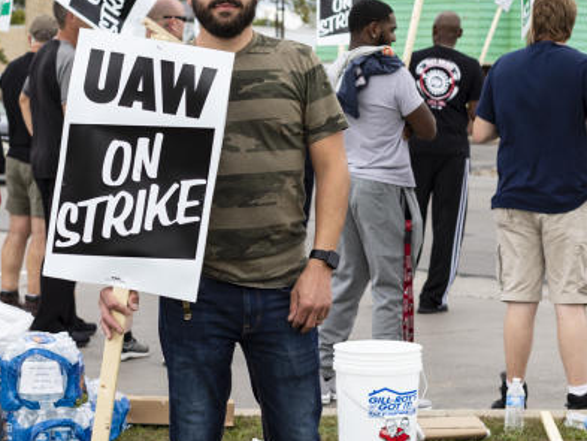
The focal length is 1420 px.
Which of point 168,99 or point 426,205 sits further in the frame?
point 426,205

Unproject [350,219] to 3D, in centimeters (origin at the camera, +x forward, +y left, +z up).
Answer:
(744, -30, 1)

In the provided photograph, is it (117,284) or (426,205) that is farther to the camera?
(426,205)

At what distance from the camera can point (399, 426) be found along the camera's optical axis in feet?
19.4

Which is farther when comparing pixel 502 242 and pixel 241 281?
pixel 502 242

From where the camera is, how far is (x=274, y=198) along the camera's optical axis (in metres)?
4.00

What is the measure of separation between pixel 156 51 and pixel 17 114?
530 centimetres

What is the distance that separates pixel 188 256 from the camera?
13.0 ft

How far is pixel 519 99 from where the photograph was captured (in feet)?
21.2

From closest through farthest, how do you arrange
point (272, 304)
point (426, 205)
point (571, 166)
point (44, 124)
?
1. point (272, 304)
2. point (571, 166)
3. point (44, 124)
4. point (426, 205)

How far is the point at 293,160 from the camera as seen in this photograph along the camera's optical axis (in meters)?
4.01

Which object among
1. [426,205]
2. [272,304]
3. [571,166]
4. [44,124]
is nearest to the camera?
[272,304]

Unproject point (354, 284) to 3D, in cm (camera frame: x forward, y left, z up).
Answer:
(740, -32, -33)

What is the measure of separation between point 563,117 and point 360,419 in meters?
1.65

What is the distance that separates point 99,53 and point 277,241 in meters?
0.78

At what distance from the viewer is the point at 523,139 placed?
6455 millimetres

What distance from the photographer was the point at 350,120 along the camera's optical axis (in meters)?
7.33

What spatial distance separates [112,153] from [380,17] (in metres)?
3.04

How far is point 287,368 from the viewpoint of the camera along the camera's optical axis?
4005 millimetres

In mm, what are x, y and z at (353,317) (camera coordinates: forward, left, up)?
(7536, -314, -511)

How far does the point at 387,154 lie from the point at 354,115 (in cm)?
28

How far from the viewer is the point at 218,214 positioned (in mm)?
4024

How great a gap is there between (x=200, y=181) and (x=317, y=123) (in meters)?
0.37
